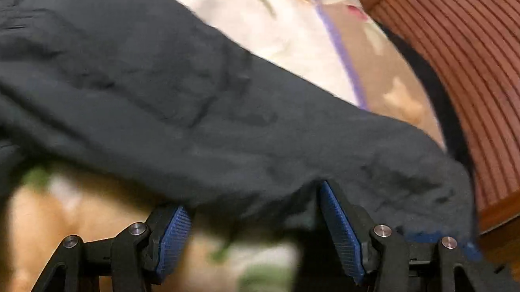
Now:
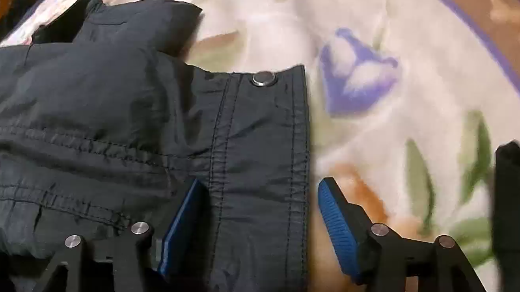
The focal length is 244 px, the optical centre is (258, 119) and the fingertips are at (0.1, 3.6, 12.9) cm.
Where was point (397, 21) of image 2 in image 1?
[286, 60]
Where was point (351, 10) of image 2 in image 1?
[248, 32]
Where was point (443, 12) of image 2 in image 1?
[337, 73]
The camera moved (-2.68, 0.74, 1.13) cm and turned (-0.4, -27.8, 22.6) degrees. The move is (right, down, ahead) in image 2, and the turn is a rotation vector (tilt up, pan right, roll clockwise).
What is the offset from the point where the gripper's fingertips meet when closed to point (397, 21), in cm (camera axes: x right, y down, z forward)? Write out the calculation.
In image 1: (286, 60)
Lens distortion: too large to triangulate
Depth: about 20.4 cm
Right of the camera: about 14.2 cm
Down from the camera: about -10.0 cm
From the fingertips = (right, down, depth) - fingertips = (14.2, -10.0, 20.4) - (0.1, 3.6, 12.9) = (14.1, -13.6, 7.5) cm
Between the fingers? no
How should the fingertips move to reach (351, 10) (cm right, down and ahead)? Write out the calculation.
In image 1: (248, 32)
Lens distortion: too large to triangulate
Depth: about 22.8 cm
Right of the camera: about 9.9 cm
Down from the camera: about -11.7 cm
From the fingertips = (right, down, depth) - fingertips = (9.9, -11.7, 22.8) - (0.1, 3.6, 12.9) = (9.8, -15.3, 9.9) cm
Between the fingers? no
